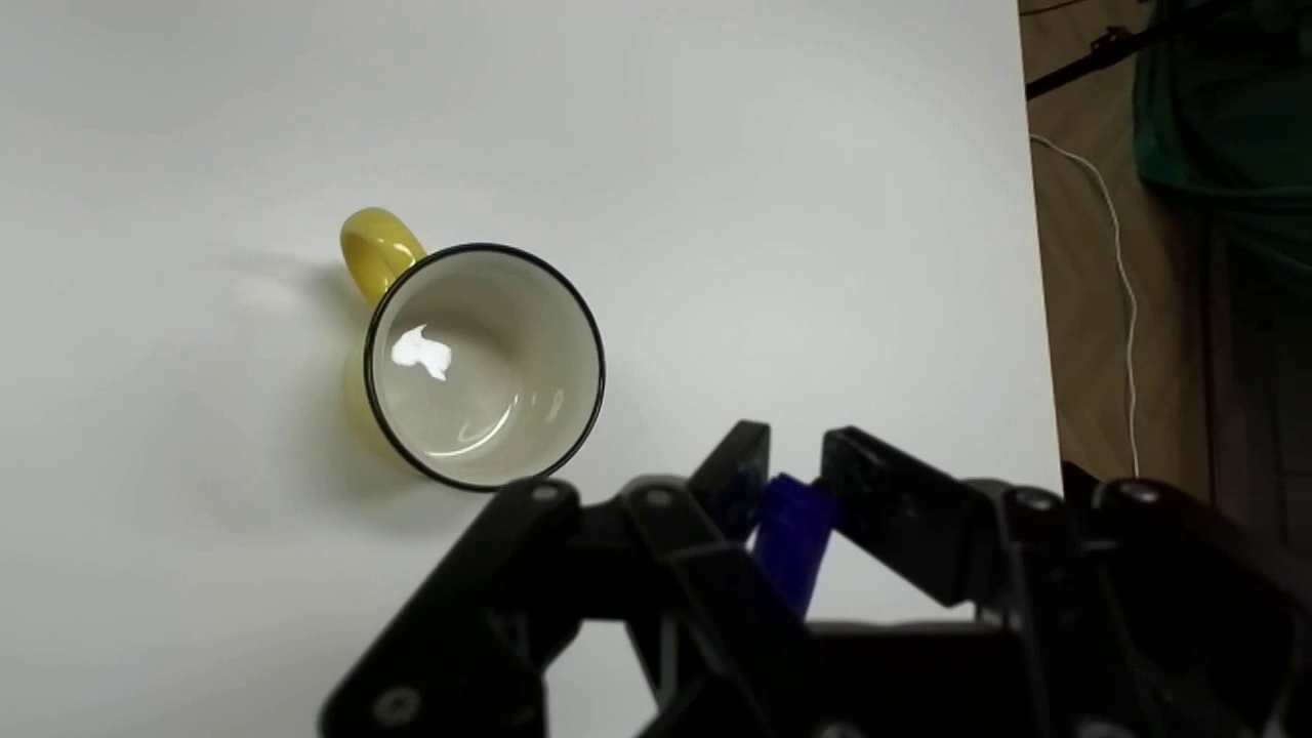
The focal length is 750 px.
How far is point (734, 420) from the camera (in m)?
0.455
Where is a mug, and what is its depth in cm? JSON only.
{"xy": [476, 362], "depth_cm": 37.1}
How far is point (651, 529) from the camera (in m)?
0.114
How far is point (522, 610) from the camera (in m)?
0.101
